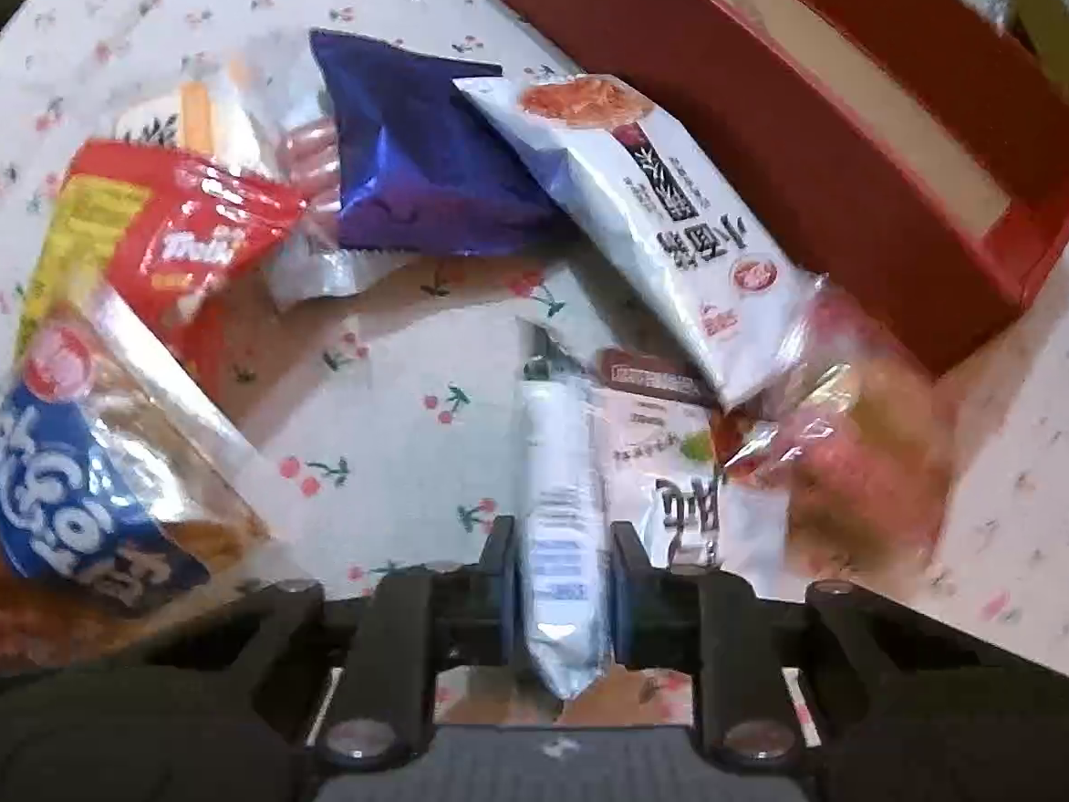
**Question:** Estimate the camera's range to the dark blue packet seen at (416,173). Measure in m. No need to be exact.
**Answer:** 0.19

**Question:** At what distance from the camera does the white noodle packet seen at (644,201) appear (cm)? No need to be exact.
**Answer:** 20

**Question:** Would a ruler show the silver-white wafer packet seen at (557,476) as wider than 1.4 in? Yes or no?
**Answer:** no

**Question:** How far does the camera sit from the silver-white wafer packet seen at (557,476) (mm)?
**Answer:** 120

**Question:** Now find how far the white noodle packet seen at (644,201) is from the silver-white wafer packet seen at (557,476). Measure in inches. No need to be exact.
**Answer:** 4

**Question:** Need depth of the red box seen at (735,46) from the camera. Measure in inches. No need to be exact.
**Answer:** 8

